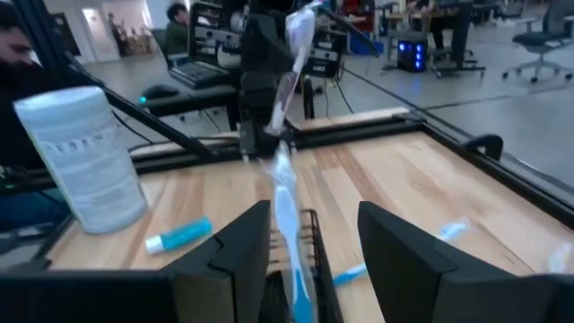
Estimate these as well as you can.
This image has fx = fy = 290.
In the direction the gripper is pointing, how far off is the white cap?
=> ~9.6 inches
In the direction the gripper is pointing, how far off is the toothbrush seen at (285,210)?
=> ~2.5 inches
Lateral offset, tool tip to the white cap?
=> 7.8 inches left
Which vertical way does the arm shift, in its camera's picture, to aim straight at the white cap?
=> down
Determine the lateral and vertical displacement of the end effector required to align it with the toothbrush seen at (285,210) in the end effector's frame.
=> 0.5 inches left and 1.4 inches down
